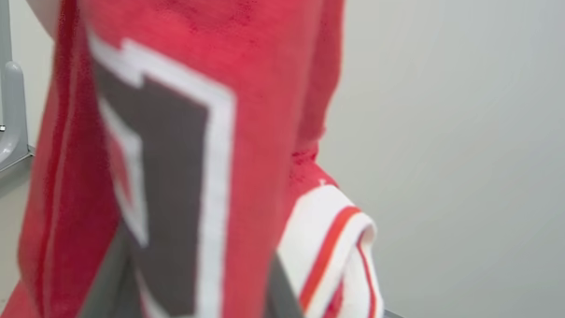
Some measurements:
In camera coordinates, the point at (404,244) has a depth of 63.5 cm.
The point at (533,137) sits 52.4 cm from the camera.
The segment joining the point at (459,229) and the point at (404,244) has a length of 7.0 cm.
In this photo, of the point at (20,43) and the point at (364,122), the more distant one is the point at (20,43).
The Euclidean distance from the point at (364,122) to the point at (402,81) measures 6.7 cm.
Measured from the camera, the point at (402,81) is 53.7 cm away.
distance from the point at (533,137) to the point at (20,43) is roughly 74.4 cm
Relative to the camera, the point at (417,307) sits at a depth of 67.5 cm.
